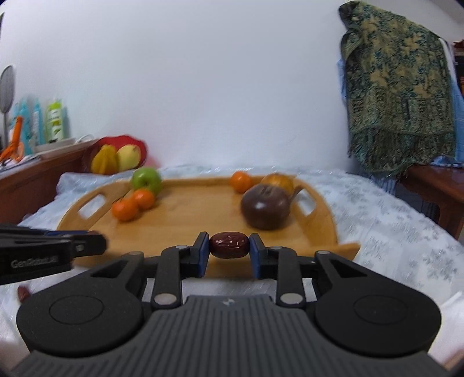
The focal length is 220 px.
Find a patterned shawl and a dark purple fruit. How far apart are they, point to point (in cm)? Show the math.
Patterned shawl: pixel (398, 101), depth ≈ 54.1 cm
Dark purple fruit: pixel (226, 245), depth ≈ 12.6 cm
Offset across the image ≈ 67.9 cm
Depth offset = 54.1 - 12.6 = 41.5 cm
Total distance = √(offset across the image² + depth offset²) = √(67.9² + 41.5²) = 79.6 cm
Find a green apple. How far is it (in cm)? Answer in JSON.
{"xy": [144, 177], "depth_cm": 34.4}
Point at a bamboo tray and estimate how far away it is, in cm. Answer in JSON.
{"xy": [189, 207], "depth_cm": 33.2}
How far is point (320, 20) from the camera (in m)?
0.567
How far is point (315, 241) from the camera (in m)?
0.222
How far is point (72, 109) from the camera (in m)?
0.697
